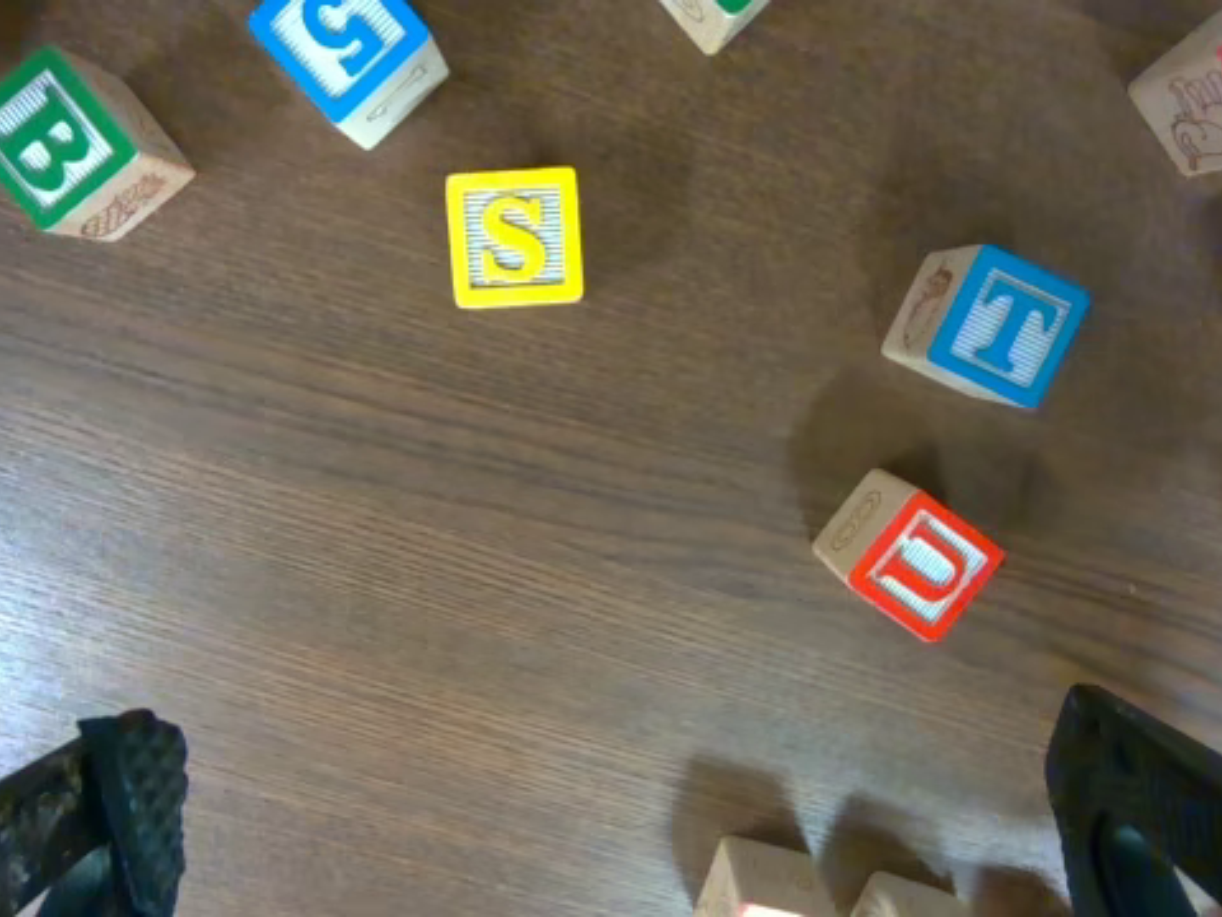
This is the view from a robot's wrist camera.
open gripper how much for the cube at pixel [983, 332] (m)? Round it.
0.04
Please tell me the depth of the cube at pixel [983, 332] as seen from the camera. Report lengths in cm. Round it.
20
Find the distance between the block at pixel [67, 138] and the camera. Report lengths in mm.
185
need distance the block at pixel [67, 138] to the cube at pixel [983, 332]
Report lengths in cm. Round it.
22
